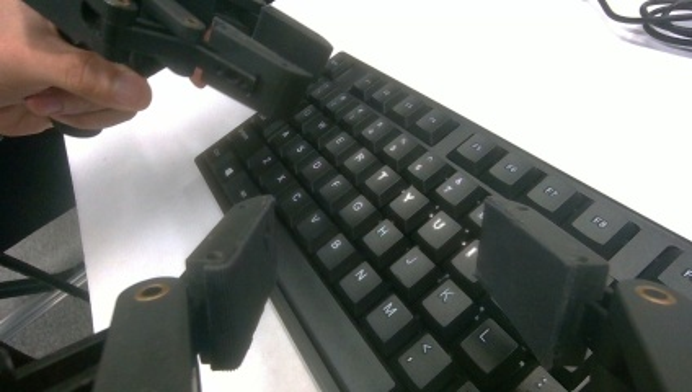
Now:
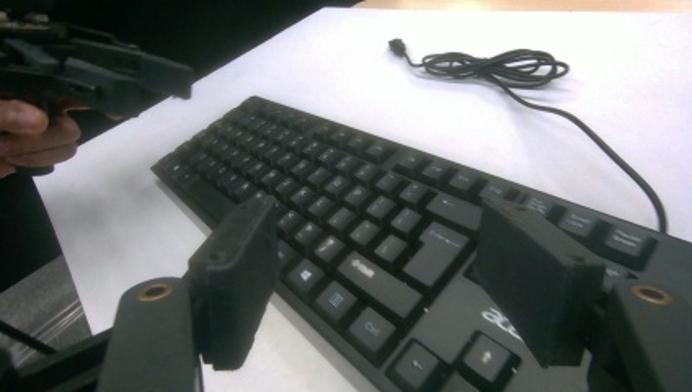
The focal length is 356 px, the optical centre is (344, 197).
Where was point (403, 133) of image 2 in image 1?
[615, 165]
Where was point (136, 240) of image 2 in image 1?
hidden
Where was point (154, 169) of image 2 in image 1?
[197, 160]
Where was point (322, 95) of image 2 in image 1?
[446, 58]
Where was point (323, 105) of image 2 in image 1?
[451, 78]
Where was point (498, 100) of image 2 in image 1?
out of view
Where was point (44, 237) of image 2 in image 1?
hidden
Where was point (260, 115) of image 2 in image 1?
[354, 92]
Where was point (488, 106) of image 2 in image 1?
out of view
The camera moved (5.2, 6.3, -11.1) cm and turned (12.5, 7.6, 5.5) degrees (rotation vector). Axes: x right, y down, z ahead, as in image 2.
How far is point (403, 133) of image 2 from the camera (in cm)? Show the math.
Match in image 1: (615, 165)
Lens distortion: small
Without the rotation = (615, 165) rotated by (-12.5, -7.6, -5.5) degrees = (546, 221)
Parallax in x = 546 - 403 = 143 px
Pixels from centre = 546 - 344 = 202 px
Depth = (focal length * move right - pixels from centre * move ahead) / parallax = (356 * 5.2 - 202 * (-11.1)) / 143 = (1851.2 - (-2242.2)) / 143 = 4093.4 / 143 = 28.6 cm
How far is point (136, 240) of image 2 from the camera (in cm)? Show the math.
Match in image 1: hidden, so can't triangulate
Depth by eye: about 27.6 cm
